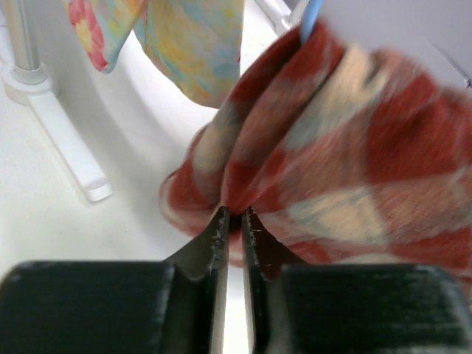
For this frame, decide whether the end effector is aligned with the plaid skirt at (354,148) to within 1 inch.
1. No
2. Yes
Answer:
1.
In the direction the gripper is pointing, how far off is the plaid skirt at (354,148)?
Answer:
1.5 centimeters.
